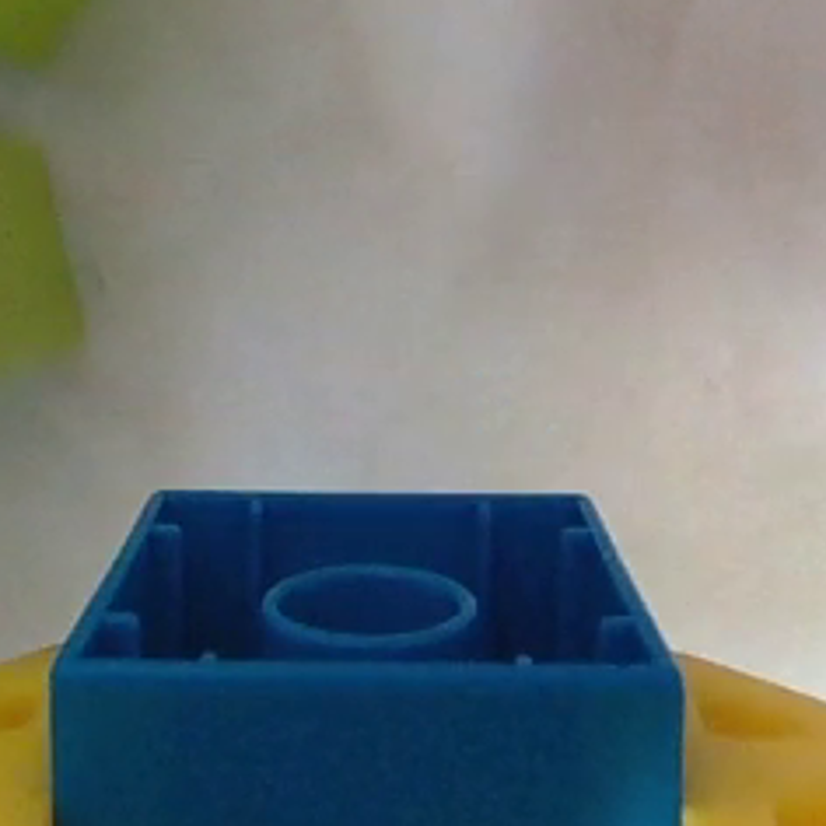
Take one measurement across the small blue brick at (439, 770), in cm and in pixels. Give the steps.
Real span ≈ 3.1 cm
Edges: (54, 770), (680, 770)
Apparent span = 680 − 54 = 626 px
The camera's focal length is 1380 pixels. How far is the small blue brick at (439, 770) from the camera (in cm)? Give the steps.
Distance from the camera = focal length × real span ÷ apparent span = 1380 × 3.1 ÷ 626 = 6.8 cm
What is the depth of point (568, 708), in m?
0.068
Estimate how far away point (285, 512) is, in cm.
9.4
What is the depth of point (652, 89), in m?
0.122
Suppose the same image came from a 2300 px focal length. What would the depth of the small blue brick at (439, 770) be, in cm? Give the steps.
Distance from the camera = focal length × real span ÷ apparent span = 2300 × 3.1 ÷ 626 = 11.4 cm
